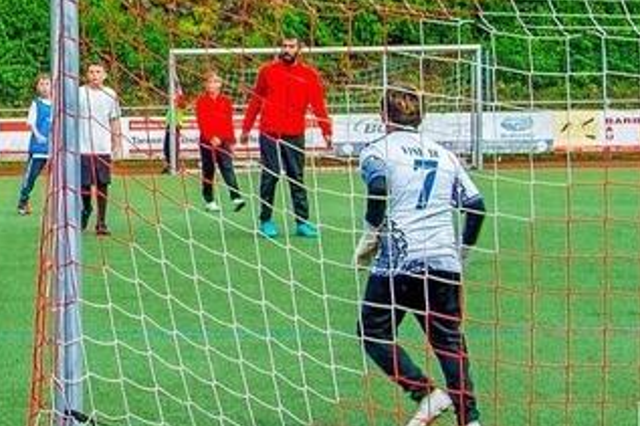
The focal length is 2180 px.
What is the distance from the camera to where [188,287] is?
16894 millimetres

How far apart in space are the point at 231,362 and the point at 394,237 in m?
2.97

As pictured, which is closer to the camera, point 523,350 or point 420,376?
point 420,376

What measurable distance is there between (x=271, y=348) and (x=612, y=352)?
80.8 inches

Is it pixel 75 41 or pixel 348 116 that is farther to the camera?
pixel 348 116

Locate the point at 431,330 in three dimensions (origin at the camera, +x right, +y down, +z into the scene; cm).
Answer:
(50, 52, 985)

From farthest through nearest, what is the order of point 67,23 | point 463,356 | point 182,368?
point 182,368 → point 463,356 → point 67,23

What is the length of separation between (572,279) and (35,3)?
93.5 feet

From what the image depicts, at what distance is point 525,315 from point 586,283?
221 cm

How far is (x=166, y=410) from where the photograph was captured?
36.2ft

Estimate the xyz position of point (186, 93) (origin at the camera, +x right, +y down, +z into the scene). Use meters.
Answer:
(-2.03, -1.82, 33.17)

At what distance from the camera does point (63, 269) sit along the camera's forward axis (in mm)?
8346

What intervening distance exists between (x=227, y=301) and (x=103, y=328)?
1559mm

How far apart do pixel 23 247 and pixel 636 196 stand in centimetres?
953

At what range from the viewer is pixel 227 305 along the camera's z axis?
15579mm

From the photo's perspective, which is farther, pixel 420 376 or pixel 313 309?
pixel 313 309

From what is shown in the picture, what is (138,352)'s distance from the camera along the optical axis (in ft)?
43.0

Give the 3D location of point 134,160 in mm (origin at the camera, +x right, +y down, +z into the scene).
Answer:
(-2071, -584, 24244)

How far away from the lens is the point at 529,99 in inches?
1227

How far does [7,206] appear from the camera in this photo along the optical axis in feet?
89.3

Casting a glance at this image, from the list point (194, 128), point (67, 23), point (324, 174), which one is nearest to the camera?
point (67, 23)

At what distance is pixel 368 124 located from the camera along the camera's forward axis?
2959 cm

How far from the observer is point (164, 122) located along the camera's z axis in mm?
27440
